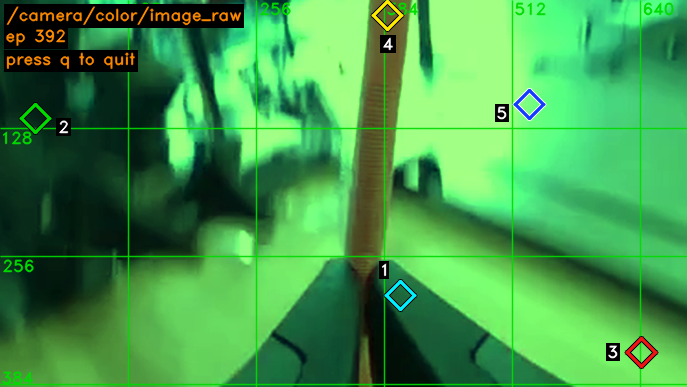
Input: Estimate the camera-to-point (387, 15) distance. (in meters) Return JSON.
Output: {"value_m": 0.084}
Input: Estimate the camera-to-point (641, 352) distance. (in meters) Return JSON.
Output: {"value_m": 0.466}
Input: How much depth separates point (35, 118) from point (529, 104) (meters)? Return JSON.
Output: {"value_m": 2.349}
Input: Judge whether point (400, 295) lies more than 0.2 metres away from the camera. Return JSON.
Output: {"value": false}
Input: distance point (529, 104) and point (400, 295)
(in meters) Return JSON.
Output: {"value_m": 2.820}
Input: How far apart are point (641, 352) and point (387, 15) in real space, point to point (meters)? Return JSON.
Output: {"value_m": 0.464}
